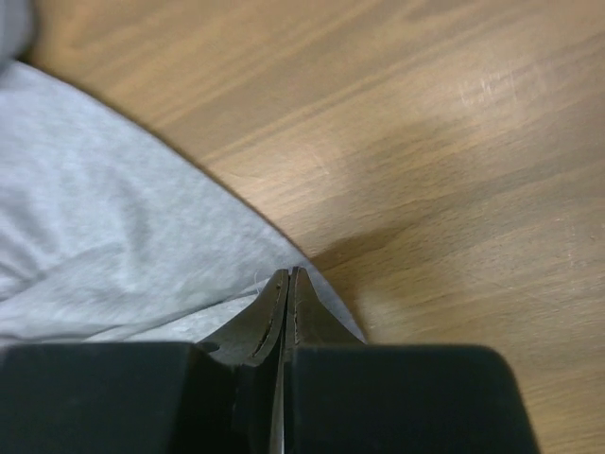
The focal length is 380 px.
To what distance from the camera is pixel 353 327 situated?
0.177 meters

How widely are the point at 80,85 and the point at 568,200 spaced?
0.237m

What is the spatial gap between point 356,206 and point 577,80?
9.4 cm

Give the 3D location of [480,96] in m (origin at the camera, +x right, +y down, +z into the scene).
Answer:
(0.069, -0.052, 0.145)

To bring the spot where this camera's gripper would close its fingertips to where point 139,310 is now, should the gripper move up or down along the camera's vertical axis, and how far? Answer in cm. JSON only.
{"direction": "down", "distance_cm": 2.3}

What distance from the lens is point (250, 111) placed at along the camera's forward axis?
0.173 meters

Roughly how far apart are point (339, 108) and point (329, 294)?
84mm

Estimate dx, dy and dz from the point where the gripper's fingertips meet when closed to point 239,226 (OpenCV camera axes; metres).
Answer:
(-0.026, -0.021, 0.035)

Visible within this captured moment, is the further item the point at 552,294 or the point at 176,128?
the point at 176,128

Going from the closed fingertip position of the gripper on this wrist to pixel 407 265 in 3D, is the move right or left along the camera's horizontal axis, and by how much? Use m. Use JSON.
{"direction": "right", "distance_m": 0.051}

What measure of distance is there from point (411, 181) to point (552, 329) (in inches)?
3.35

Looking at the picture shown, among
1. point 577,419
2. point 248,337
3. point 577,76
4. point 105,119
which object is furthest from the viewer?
point 105,119

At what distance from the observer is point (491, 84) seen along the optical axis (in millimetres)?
144

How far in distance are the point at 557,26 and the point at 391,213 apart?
0.091 meters

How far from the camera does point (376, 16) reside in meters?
0.150

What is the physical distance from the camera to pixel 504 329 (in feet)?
0.523

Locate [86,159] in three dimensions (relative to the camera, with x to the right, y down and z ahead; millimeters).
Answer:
(-120, -39, 203)

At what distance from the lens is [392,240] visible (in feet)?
0.544

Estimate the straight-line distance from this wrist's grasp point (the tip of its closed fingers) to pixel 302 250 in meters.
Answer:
0.031

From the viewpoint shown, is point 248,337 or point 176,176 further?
point 176,176

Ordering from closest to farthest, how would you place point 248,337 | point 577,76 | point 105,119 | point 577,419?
point 248,337
point 577,76
point 577,419
point 105,119

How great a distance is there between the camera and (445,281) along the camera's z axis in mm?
162

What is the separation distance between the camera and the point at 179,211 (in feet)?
0.633

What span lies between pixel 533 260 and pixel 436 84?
0.268 ft

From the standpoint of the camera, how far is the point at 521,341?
0.158 meters

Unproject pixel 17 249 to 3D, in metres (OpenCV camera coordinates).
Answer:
(-0.178, 0.012, 0.229)
